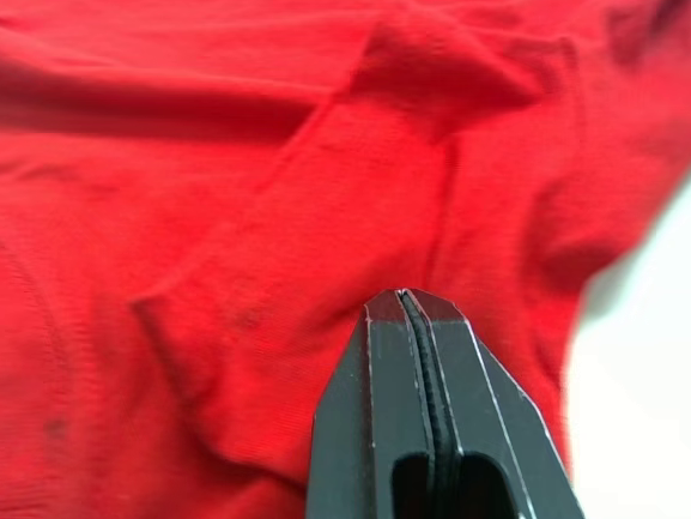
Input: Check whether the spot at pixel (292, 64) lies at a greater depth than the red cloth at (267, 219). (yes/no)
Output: yes
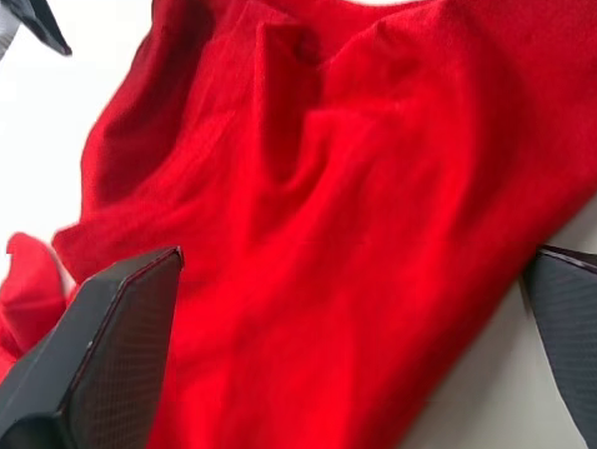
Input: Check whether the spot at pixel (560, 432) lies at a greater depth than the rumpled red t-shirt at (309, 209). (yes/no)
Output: no
